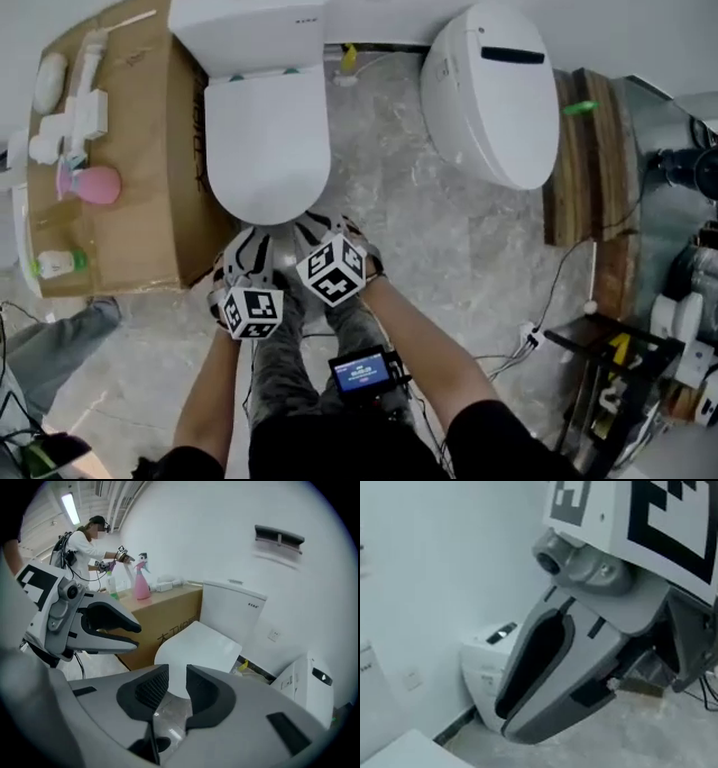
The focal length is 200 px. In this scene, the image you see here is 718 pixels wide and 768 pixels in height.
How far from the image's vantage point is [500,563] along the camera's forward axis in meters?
1.447

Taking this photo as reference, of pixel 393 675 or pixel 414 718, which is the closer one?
pixel 393 675

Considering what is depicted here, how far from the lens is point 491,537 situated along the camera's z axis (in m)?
1.362

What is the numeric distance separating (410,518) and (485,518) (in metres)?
0.593

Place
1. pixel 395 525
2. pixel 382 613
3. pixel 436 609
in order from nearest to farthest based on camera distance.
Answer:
1. pixel 382 613
2. pixel 395 525
3. pixel 436 609

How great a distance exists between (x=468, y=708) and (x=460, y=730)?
156 mm

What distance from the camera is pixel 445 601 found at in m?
0.966

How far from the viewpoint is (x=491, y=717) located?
0.978m

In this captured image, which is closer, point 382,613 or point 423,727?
point 382,613

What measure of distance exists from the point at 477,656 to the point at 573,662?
843 mm

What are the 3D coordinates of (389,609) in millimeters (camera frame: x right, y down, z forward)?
(-568, -96, 676)

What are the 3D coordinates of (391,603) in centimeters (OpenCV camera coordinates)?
(-56.2, -12.4, 69.0)

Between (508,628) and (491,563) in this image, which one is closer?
(508,628)

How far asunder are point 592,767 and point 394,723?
2.782 ft

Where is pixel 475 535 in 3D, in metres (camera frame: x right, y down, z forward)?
(-0.335, -0.544, 1.211)

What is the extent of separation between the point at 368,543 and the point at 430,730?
3.036 feet

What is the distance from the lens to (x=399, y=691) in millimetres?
687

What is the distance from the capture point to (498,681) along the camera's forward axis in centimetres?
86.5

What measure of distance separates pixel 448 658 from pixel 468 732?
443mm

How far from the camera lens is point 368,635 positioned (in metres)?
0.585

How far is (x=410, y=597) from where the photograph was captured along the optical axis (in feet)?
2.547

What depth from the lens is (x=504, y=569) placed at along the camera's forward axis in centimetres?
148.6

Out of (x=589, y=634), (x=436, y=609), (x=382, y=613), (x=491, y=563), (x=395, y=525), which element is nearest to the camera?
(x=589, y=634)
